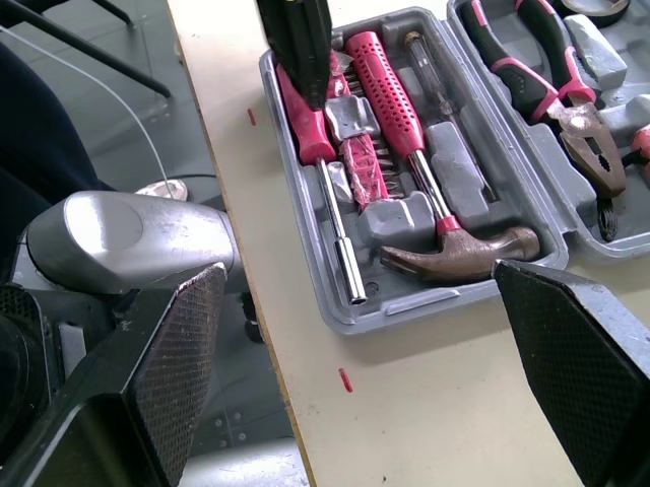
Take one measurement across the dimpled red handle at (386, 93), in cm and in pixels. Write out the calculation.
True size ≈ 2.1 cm
Edges: (370, 101), (402, 86)
Size in the image = sqrt((402 - 370)^2 + (101 - 86)^2) = 35 px
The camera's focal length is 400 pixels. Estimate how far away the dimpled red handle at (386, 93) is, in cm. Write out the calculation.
Distance = focal length * true size / size in the image = 400 * 2.1 / 35 = 24.0 cm
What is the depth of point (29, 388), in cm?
21.6
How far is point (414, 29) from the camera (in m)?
0.26
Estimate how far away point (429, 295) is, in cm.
18.5
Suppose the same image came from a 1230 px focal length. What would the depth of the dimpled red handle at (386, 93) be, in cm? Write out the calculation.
Distance = focal length * true size / size in the image = 1230 * 2.1 / 35 = 73.8 cm
